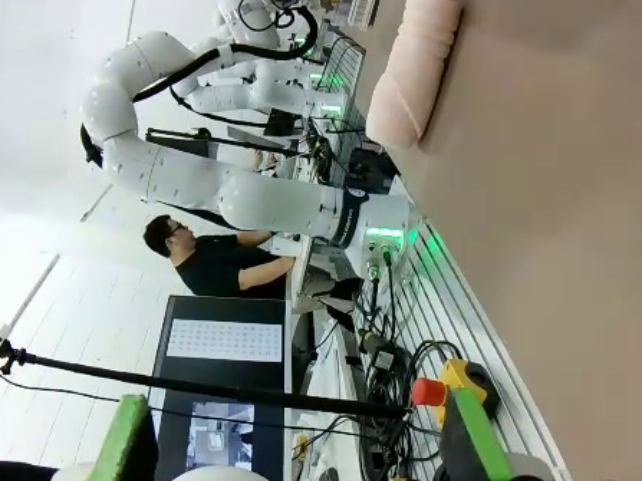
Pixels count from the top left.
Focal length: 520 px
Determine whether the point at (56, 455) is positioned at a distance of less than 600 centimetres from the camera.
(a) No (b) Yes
(b) Yes
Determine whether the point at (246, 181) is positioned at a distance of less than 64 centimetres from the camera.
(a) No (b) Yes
(a) No
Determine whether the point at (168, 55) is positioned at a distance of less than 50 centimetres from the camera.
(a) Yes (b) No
(b) No
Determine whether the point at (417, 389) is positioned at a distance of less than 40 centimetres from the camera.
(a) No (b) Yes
(a) No
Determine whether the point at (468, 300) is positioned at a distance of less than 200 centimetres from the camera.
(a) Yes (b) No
(a) Yes
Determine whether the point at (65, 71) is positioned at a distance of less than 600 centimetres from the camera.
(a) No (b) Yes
(b) Yes
